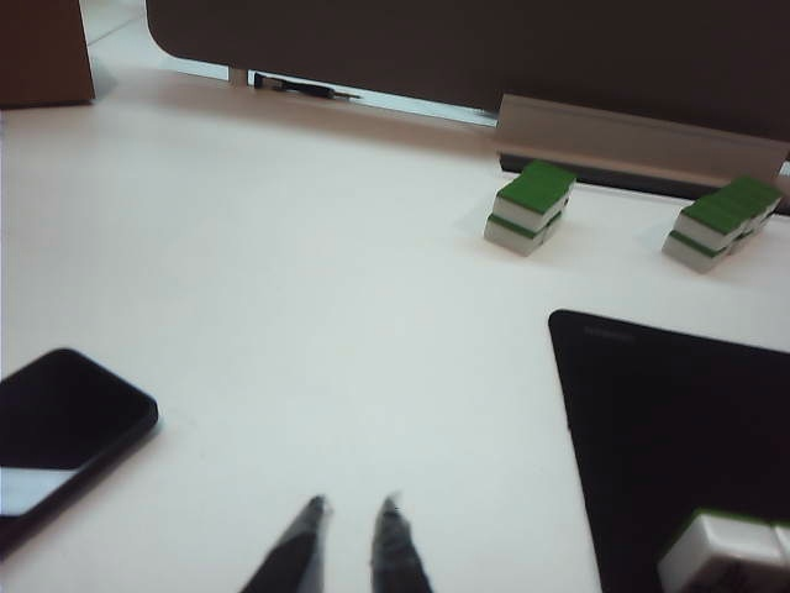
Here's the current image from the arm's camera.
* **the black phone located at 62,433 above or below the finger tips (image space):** Above.
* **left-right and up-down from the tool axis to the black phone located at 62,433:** Left 0.150 metres and down 0.101 metres.
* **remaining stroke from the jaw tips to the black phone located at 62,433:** 0.131 metres.
